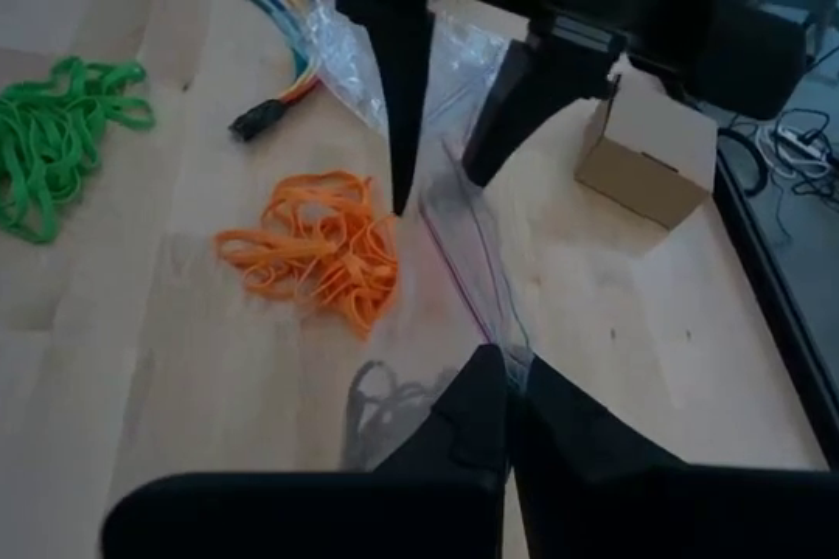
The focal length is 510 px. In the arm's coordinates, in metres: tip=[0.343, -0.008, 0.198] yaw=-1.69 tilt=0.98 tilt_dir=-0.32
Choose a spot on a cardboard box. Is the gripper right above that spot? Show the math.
Cardboard box: pixel (648, 152)
Going straight down, the gripper lands at: (362, 515)
Error right in the picture ≈ 0.195 m
Error up in the picture ≈ 0.271 m
Picture right, in the arm's axes = (cos(yaw), sin(yaw)) = (cos(-1.69), sin(-1.69)) = (-0.119, -0.993)
Picture up, in the arm's axes = (-sin(yaw), cos(yaw)) = (0.993, -0.119)
Move = error right × picture right + error up × picture up = 0.195 × (-0.119, -0.993) + 0.271 × (0.993, -0.119) = (0.246, -0.226) m
Target = tip + move = (0.343, -0.008) + (0.246, -0.226) = (0.589, -0.234) m
Length of the move = √(0.246² + (-0.226)²) = 0.334 m
Lined up (within 0.02 m)? 0.334 ≥ 0.02, so no
